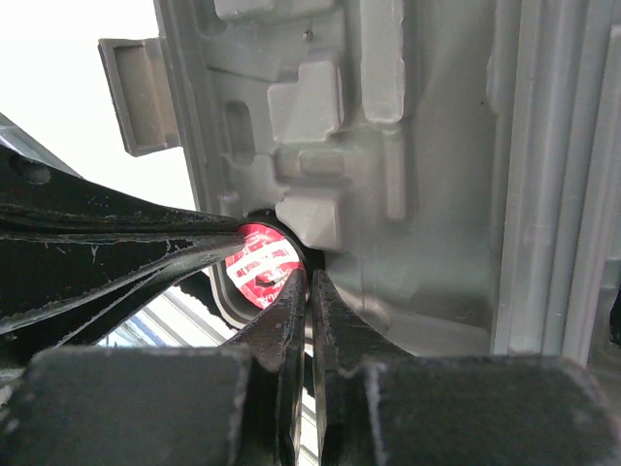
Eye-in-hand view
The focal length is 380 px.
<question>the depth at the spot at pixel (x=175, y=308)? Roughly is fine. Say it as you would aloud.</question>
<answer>nine inches</answer>
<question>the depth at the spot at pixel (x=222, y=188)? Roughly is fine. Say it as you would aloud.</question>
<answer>six inches</answer>
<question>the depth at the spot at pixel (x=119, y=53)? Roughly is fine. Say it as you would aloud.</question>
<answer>five inches</answer>
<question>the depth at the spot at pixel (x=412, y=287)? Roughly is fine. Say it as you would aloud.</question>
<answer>five inches</answer>
